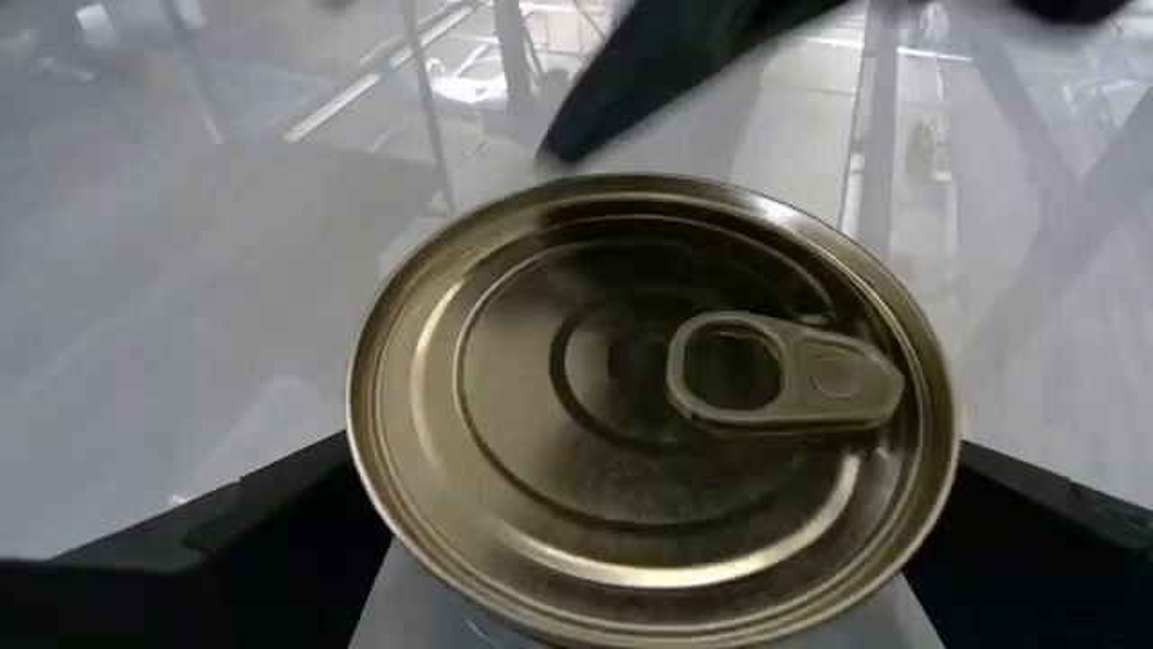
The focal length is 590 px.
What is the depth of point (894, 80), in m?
0.238
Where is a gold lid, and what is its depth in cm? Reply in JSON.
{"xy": [649, 401], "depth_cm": 8.6}
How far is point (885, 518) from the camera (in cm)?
7.1
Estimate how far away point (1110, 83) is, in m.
0.232
